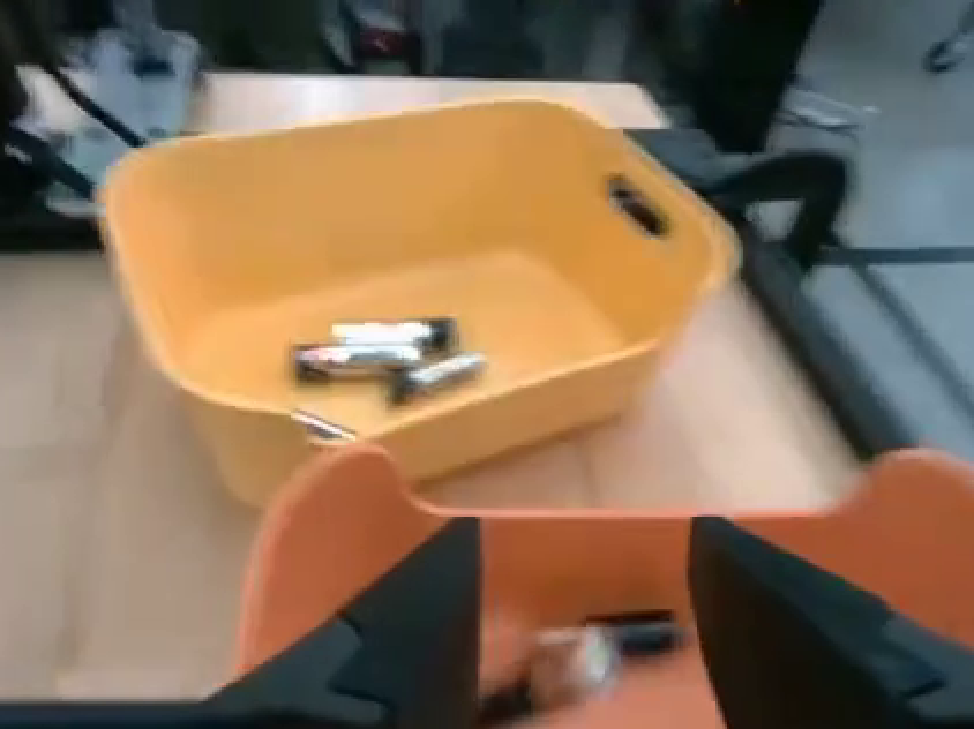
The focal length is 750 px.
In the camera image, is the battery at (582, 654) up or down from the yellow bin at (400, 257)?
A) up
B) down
B
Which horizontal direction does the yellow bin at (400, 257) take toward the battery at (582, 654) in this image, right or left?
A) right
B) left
A
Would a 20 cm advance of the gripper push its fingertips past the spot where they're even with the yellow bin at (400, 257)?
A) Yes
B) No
B
